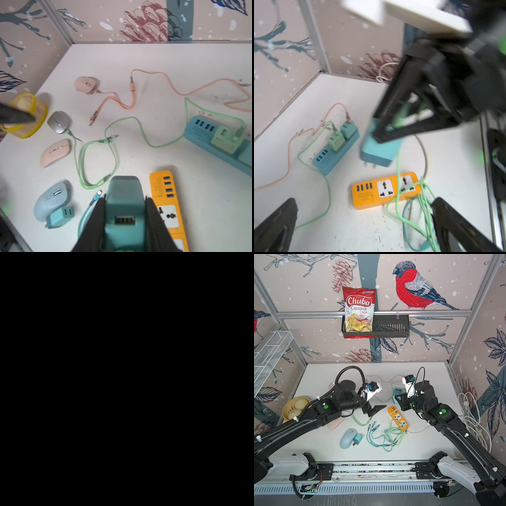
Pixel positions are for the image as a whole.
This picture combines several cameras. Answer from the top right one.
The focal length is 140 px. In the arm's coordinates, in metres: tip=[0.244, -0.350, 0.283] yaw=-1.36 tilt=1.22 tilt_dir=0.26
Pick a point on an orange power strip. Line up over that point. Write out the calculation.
Orange power strip: at (383, 189)
Where the gripper would land: (381, 244)
Offset right in the image ~ 0.014 m
Offset up in the image ~ 0.091 m
Image right, in the arm's axes = (cos(yaw), sin(yaw)) = (cos(-1.36), sin(-1.36)) = (0.209, -0.978)
Image up, in the arm's axes = (-sin(yaw), cos(yaw)) = (0.978, 0.209)
Move = offset right * image right + offset up * image up = 0.014 * (0.209, -0.978) + 0.091 * (0.978, 0.209) = (0.092, 0.005) m
Goal = tip + move = (0.244, -0.350) + (0.092, 0.005) = (0.336, -0.345) m
Distance to move = sqrt(0.092**2 + 0.005**2) = 0.092 m
Already lined up (within 0.02 m)? 0.092 >= 0.02, so no
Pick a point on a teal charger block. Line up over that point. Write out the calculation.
Teal charger block: at (378, 150)
Where the gripper would land: (381, 244)
Offset right in the image ~ 0.012 m, ignoring height (the point only appears left of the landing spot because of the viewpoint)
Offset up in the image ~ 0.062 m
Image right, in the arm's axes = (cos(yaw), sin(yaw)) = (cos(-1.36), sin(-1.36)) = (0.209, -0.978)
Image up, in the arm's axes = (-sin(yaw), cos(yaw)) = (0.978, 0.209)
Move = offset right * image right + offset up * image up = 0.012 * (0.209, -0.978) + 0.062 * (0.978, 0.209) = (0.063, 0.001) m
Goal = tip + move = (0.244, -0.350) + (0.063, 0.001) = (0.307, -0.349) m
Distance to move = sqrt(0.063**2 + 0.001**2) = 0.063 m
Already lined up (within 0.02 m)? 0.063 >= 0.02, so no
